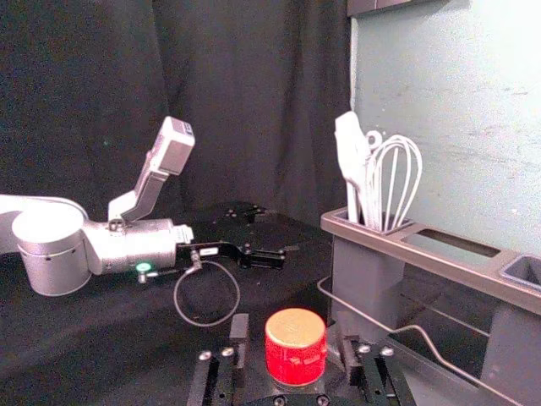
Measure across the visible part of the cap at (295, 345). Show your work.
Real size ≈ 3.2 cm
Edge pixels: (295, 308), (295, 386)
Size in the image = 386 - 308 = 78 px
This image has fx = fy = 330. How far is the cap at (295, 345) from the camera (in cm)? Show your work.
Depth = focal length × real size / size in the image = 330 × 3.2 / 78 = 13.5 cm
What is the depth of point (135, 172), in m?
0.759
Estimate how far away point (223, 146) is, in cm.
85.4
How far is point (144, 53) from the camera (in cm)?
69.0
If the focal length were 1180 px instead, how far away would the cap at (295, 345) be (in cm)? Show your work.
Depth = focal length × real size / size in the image = 1180 × 3.2 / 78 = 48.4 cm
